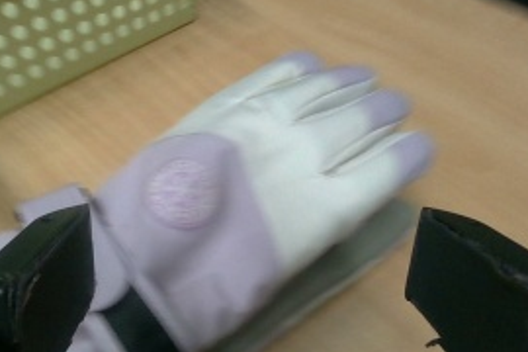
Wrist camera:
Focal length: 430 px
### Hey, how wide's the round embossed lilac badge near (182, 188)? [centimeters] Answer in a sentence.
The width of the round embossed lilac badge near (182, 188) is 2.8 cm.

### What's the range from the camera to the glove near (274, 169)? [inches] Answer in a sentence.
The camera sees the glove near (274, 169) at a depth of 7.1 in.

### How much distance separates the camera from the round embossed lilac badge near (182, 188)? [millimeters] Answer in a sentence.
Seen from the camera, the round embossed lilac badge near (182, 188) lies at a depth of 167 mm.

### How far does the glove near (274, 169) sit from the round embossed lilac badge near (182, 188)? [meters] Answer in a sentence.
The actual distance between the round embossed lilac badge near (182, 188) and the glove near (274, 169) is close to 0.041 m.

